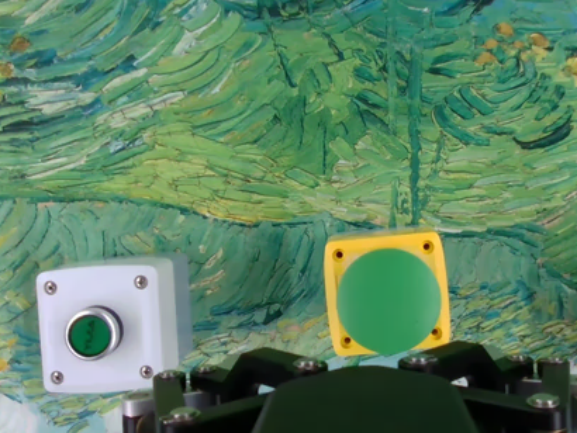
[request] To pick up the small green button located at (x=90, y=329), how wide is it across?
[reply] about 0.024 m
